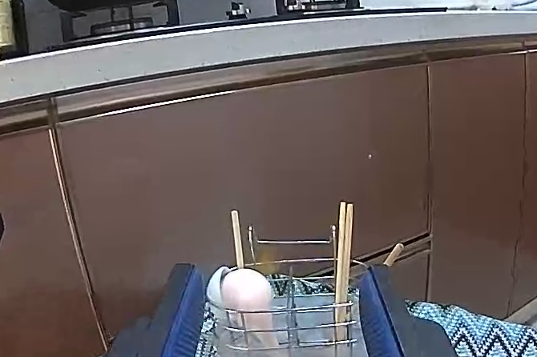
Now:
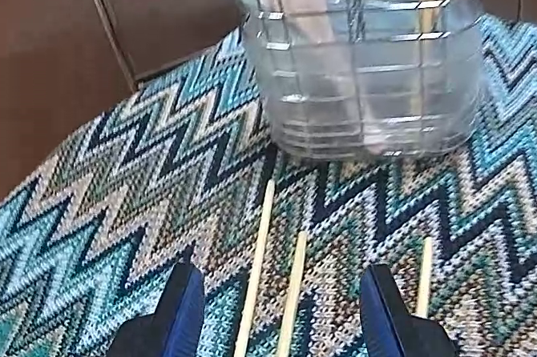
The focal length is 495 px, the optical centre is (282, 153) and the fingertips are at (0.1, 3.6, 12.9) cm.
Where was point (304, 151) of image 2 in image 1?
out of view
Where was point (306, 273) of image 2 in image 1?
out of view
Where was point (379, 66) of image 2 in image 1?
out of view
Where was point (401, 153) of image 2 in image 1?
out of view
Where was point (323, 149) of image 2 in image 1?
out of view
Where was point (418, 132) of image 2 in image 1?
out of view
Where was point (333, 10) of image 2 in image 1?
[278, 329]
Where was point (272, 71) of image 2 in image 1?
out of view
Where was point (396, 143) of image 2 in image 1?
out of view
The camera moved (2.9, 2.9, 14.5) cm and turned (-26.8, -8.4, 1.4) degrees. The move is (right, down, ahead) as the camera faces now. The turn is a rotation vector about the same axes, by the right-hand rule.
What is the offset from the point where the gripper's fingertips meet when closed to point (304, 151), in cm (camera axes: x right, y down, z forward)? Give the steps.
Same point in image 1: out of view, so can't triangulate
Estimated depth ≈ 32.6 cm
Right of the camera = (x - centre x) × depth / focal length = (304 - 282) × 32.6 / 495 = 1.4 cm
Down from the camera = (y - centre y) × depth / focal length = (151 - 153) × 32.6 / 495 = -0.1 cm
Offset = (right, down, depth) - fingertips = (1.4, -0.1, 32.6) - (0.1, 3.6, 12.9) = (1.3, -3.7, 19.7) cm
Is that point where the fingertips would close? no
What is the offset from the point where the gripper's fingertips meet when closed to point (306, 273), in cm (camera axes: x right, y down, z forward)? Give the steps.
Same point in image 1: out of view, so can't triangulate
Estimated depth ≈ 26.5 cm
Right of the camera ≈ 1.3 cm
Down from the camera ≈ 6.6 cm
Offset = (right, down, depth) - fingertips = (1.3, 6.6, 26.5) - (0.1, 3.6, 12.9) = (1.2, 3.0, 13.6) cm
Is that point where the fingertips would close? no
